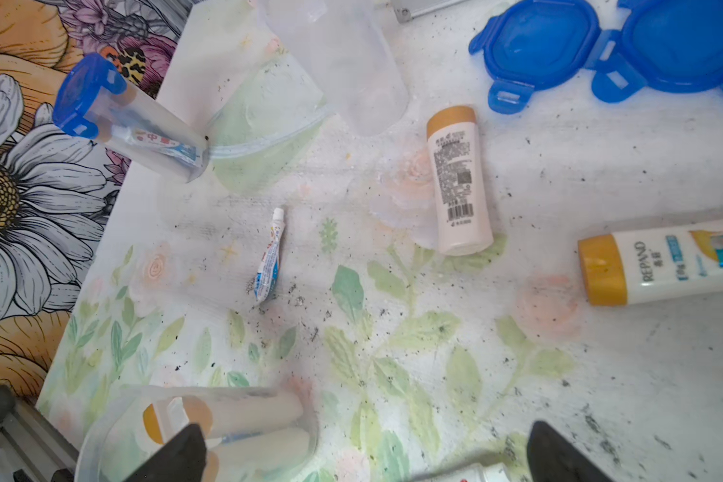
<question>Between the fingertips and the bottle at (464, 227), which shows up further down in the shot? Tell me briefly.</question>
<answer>The fingertips are further down in the shot.</answer>
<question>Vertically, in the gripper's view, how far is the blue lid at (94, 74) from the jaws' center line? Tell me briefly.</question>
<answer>9.1 centimetres up in the tool frame.</answer>
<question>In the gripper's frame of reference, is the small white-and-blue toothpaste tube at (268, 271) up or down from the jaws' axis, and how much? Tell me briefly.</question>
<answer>You'd move 7.7 centimetres down.</answer>
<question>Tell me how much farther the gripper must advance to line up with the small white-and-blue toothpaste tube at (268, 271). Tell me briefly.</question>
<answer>Something like 22.4 centimetres.</answer>
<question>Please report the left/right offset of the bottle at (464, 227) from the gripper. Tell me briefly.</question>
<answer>Best guess: 7.3 centimetres right.</answer>
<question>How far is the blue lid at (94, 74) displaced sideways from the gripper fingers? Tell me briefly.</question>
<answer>Just about 27.8 centimetres left.</answer>
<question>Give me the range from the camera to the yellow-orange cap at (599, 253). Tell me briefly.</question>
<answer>Depth: 20.3 centimetres.</answer>
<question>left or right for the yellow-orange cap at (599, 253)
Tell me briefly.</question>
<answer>Right, I think.</answer>
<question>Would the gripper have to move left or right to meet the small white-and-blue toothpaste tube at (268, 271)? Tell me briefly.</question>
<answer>I'd say left.</answer>
